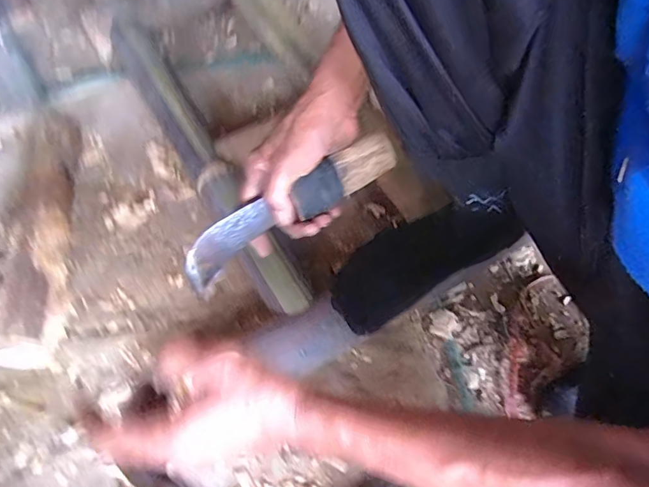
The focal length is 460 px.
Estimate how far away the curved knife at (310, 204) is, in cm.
44.3
